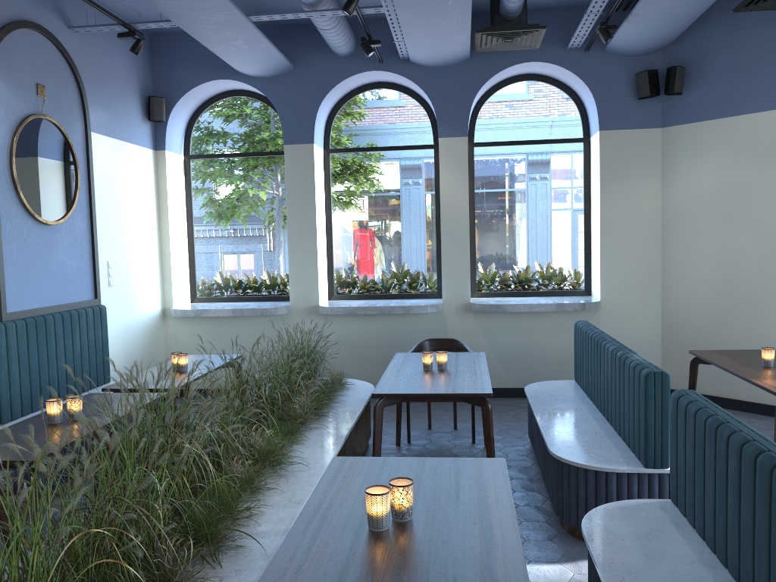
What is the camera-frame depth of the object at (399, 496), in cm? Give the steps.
Edges: (400, 477), (402, 522)
Actual size parallel to the image plane ~ 14.3 cm
Size in pixels = sqrt((402 - 400)**2 + (522 - 477)**2) = 45 px
Focal length ~ 670 px
Depth = focal length * actual size / size in pixels = 670 * 14.3 / 45 = 212.9 cm
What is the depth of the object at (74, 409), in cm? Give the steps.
Edges: (74, 394), (74, 420)
Actual size parallel to the image plane ~ 13.4 cm
Size in pixels = 420 - 394 = 26 px
Depth = focal length * actual size / size in pixels = 670 * 13.4 / 26 = 345.3 cm
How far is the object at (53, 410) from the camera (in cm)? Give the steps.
Edges: (53, 398), (54, 423)
Actual size parallel to the image plane ~ 13.2 cm
Size in pixels = sqrt((54 - 53)**2 + (423 - 398)**2) = 25 px
Depth = focal length * actual size / size in pixels = 670 * 13.2 / 25 = 353.8 cm
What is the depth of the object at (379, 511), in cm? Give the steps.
Edges: (377, 485), (377, 531)
Actual size parallel to the image plane ~ 14.2 cm
Size in pixels = 531 - 485 = 46 px
Depth = focal length * actual size / size in pixels = 670 * 14.2 / 46 = 206.8 cm
